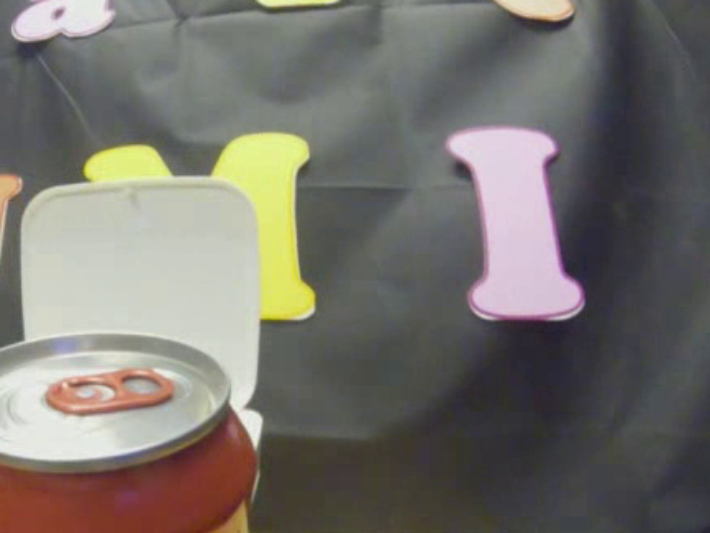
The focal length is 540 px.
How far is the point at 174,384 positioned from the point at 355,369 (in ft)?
2.006

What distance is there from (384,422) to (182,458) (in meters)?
0.637

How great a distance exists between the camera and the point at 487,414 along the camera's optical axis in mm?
684

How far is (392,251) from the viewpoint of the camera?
2.349 feet

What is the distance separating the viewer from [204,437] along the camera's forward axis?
0.084 m

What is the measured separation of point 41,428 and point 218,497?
34 mm

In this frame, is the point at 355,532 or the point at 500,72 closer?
the point at 355,532

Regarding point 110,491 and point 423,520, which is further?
point 423,520

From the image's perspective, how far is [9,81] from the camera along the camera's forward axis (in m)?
0.795

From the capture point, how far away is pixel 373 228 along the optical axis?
72.6 centimetres

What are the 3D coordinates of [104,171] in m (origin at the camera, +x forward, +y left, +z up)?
(0.751, 0.377, 0.183)

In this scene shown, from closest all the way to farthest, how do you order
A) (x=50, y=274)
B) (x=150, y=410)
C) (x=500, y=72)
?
(x=150, y=410), (x=50, y=274), (x=500, y=72)

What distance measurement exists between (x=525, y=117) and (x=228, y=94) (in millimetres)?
454

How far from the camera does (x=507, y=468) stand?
2.239 ft

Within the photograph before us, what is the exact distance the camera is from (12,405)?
0.074 m

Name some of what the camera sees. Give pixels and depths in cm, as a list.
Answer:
- pop can [95,527]: 6.3 cm

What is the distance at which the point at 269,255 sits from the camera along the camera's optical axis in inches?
28.45

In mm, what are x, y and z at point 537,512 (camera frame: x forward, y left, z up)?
(676, -309, -369)
